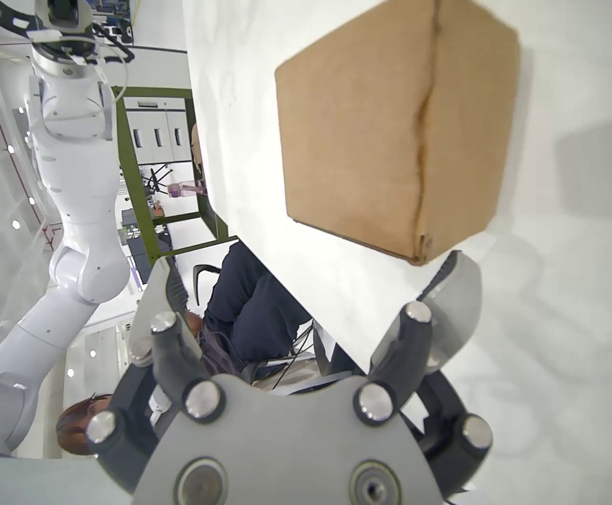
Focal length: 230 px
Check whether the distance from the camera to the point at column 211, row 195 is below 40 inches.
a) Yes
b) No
a)
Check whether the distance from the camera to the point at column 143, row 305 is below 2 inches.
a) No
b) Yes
a)
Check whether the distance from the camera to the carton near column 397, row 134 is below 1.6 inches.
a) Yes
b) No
b)
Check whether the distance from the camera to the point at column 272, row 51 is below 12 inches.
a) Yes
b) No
a)
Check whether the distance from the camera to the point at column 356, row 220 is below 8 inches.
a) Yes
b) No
a)
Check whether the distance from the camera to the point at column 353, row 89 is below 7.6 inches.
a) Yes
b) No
a)
